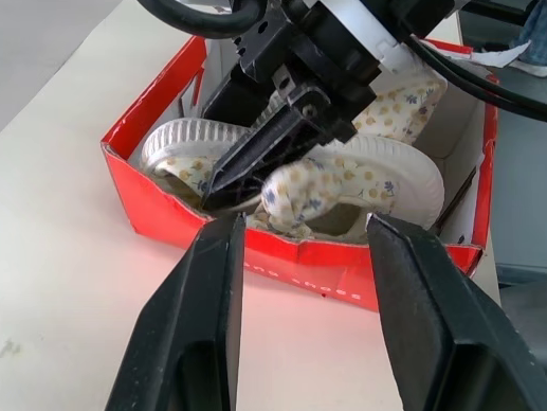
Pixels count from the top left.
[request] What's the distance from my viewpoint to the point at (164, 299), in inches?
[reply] 2.7 in.
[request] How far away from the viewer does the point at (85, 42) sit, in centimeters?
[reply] 41.3 cm.
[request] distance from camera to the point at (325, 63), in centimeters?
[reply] 16.1 cm.
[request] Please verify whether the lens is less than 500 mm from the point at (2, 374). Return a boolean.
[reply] True
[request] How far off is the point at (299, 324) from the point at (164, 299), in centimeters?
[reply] 17.8 cm.
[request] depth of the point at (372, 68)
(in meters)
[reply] 0.164 m.
